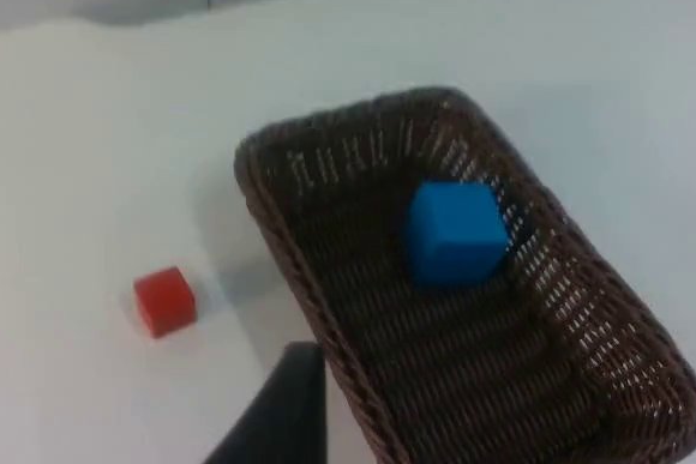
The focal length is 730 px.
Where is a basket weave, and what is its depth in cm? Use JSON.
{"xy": [538, 365], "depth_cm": 47.6}
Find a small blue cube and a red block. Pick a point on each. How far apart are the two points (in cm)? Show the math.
Small blue cube: pixel (455, 227), depth: about 46.5 cm
Red block: pixel (165, 295), depth: about 45.2 cm
Gap in the image plane: about 18.5 cm
Depth gap = 46.5 - 45.2 = 1.3 cm
Distance = sqrt(gap in the image plane^2 + depth gap^2) = sqrt(18.5^2 + 1.3^2) = 18.5 cm
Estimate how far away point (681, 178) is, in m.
0.612
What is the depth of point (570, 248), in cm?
47.2
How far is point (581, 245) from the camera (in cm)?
47.2
